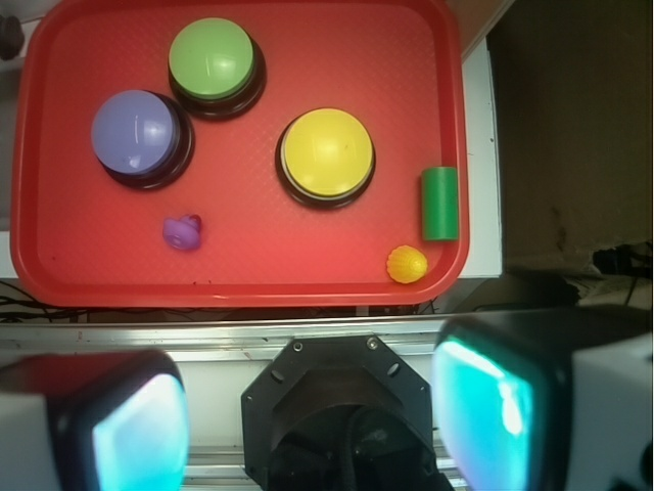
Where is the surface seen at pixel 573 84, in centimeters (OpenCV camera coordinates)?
(23.7, -14.9, 27.9)

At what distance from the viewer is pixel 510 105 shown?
1.014 ft

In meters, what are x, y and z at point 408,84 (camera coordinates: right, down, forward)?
(0.090, -0.154, 0.306)

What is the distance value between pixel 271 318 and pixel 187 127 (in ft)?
0.59

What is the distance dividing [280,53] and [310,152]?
0.371ft

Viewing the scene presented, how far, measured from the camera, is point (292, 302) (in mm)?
284

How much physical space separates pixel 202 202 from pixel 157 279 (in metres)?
0.08

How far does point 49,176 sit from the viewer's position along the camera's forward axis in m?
0.29

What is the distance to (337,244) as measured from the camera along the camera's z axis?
0.30 metres

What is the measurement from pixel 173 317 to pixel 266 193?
13.5 cm

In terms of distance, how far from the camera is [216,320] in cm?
29.0

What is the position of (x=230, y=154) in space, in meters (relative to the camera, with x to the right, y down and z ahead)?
(-0.071, -0.085, 0.298)

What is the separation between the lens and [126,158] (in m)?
0.27

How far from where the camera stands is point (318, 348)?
0.865 feet

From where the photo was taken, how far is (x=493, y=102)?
31.2cm

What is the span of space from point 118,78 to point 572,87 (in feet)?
1.36

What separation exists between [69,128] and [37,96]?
0.155 feet

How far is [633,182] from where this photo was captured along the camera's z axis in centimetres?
24.8
